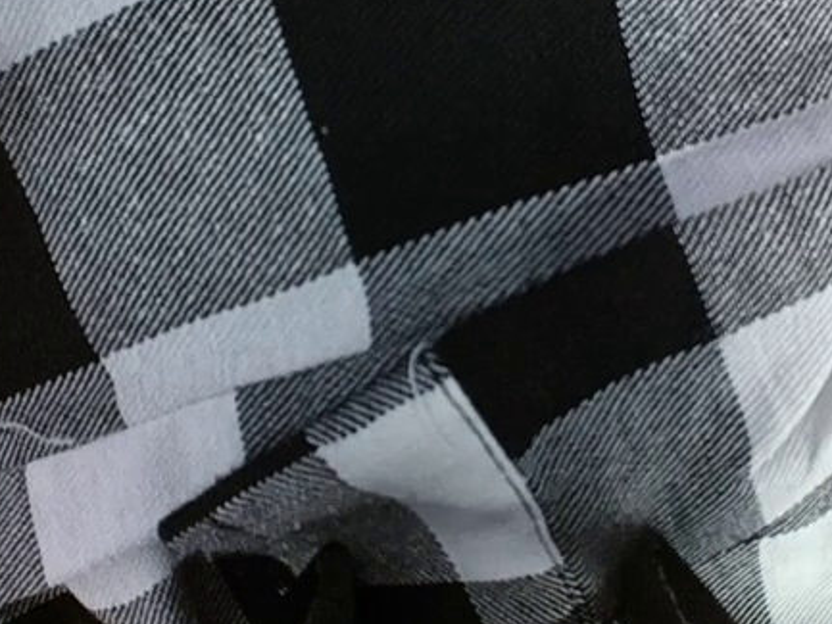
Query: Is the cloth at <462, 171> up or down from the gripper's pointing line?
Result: It's up in the gripper's frame.
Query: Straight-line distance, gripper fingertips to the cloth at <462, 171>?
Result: 6.3 centimeters in a straight line.
